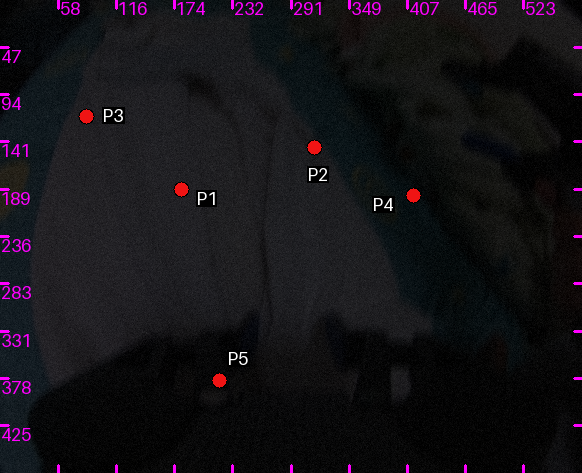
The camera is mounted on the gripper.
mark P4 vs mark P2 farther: Mark P4
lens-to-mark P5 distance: 6.7 cm
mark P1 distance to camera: 16.6 cm
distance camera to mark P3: 15.7 cm
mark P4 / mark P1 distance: 33.1 cm
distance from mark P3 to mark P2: 20.9 cm
